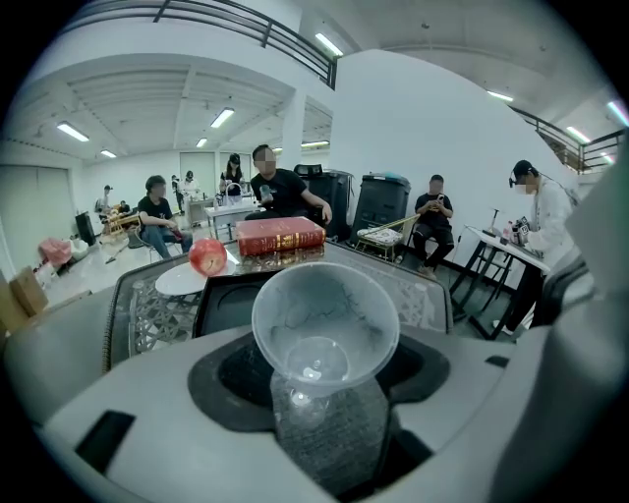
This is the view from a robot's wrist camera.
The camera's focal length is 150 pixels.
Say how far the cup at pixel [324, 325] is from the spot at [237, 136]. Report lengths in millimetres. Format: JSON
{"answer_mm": 5922}
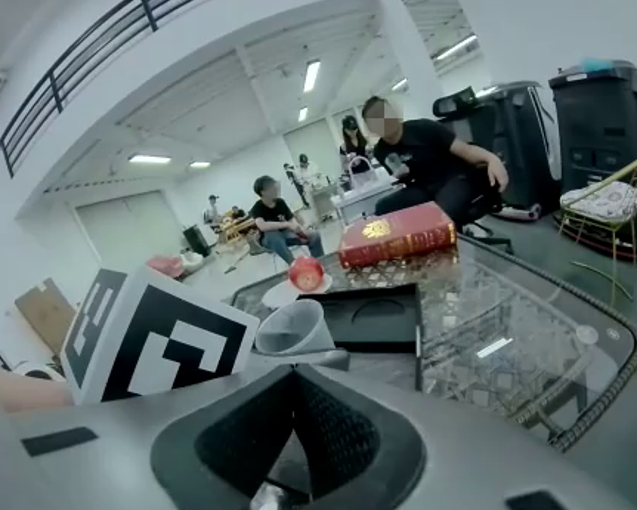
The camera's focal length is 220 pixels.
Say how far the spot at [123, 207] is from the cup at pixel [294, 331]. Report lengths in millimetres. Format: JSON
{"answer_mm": 5955}
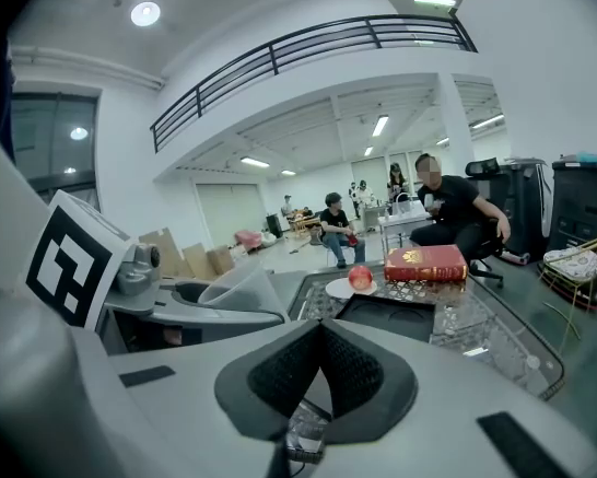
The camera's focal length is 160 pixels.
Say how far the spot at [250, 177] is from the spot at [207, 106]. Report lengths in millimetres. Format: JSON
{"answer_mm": 4222}
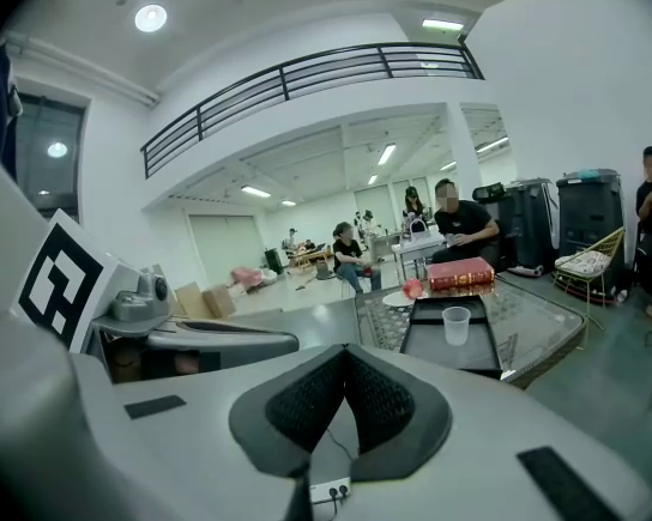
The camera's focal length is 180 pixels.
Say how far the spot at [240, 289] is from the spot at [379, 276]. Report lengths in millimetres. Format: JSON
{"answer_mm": 4076}
